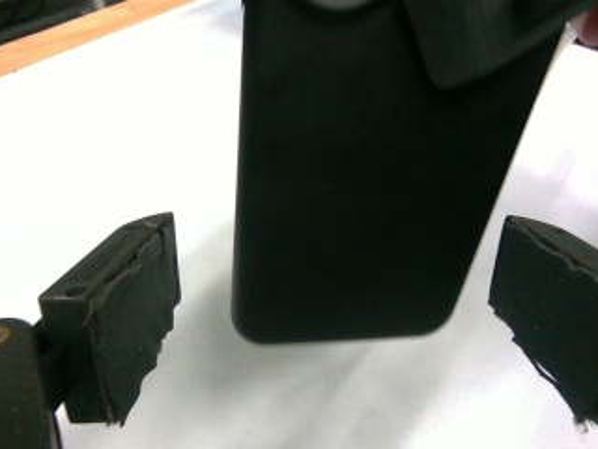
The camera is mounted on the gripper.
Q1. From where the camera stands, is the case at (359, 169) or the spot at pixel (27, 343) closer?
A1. It looks like the spot at pixel (27, 343) is nearer.

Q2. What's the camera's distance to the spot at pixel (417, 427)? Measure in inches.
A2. The camera is 7.2 inches from the spot at pixel (417, 427).

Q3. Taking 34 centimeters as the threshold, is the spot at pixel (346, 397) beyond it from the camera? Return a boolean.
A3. false

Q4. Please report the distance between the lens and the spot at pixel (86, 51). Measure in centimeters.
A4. It's about 37.7 centimeters away.

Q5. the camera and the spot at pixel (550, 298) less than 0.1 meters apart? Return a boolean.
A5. true

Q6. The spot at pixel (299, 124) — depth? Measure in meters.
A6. Maybe 0.093 meters.

